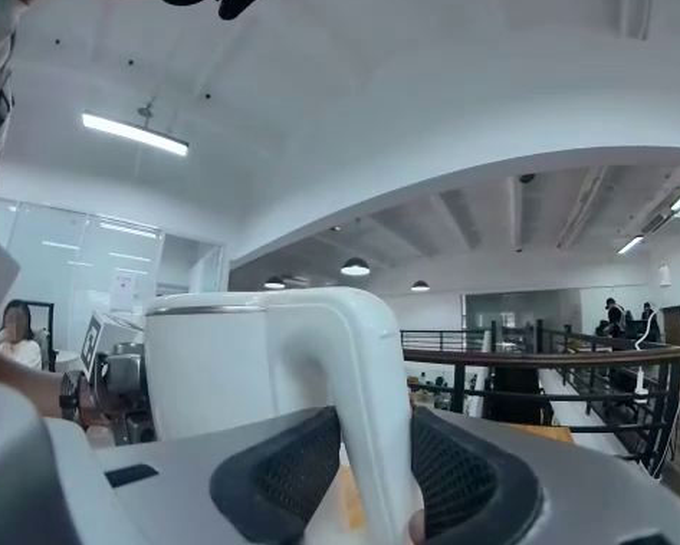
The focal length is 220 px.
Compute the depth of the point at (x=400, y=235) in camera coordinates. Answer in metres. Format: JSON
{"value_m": 5.66}

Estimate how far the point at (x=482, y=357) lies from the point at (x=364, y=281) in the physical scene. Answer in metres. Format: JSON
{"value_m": 7.06}

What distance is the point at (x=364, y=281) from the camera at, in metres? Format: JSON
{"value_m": 8.05}

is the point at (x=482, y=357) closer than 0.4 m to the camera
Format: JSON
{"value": false}

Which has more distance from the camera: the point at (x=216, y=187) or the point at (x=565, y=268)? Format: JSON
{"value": "point at (x=565, y=268)"}

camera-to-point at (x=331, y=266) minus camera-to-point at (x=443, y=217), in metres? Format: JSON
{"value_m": 2.69}

